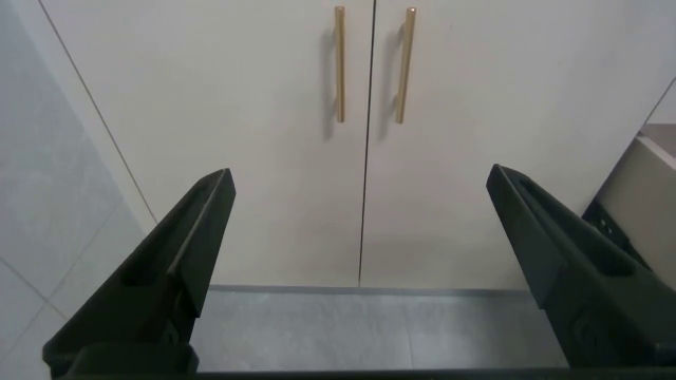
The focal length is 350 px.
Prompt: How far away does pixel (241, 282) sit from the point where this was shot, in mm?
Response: Pixel (241, 282) sits about 741 mm away.

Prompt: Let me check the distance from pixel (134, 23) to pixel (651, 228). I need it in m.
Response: They're about 0.701 m apart.

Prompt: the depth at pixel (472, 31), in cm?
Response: Roughly 38.3 cm from the viewpoint.

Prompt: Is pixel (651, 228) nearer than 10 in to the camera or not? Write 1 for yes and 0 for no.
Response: 0

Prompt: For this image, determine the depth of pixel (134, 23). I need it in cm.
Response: Roughly 38.3 cm from the viewpoint.

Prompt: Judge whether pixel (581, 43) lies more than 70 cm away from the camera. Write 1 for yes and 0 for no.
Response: 0

